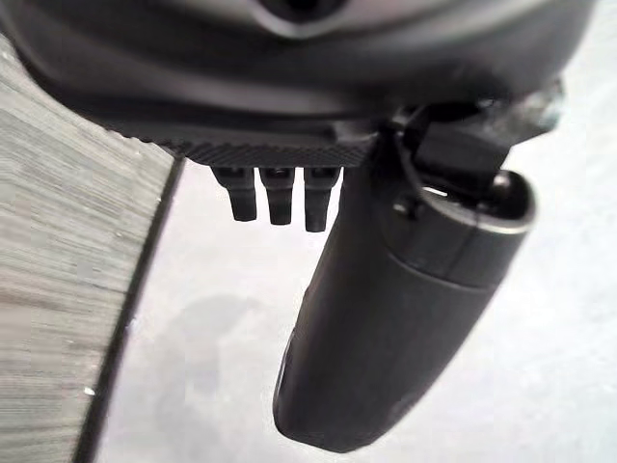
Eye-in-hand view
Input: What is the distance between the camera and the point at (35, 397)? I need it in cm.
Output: Looks like 52.6 cm.
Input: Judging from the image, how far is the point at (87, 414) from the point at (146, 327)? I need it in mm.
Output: ~201 mm
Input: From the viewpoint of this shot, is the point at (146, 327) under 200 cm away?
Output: Yes.
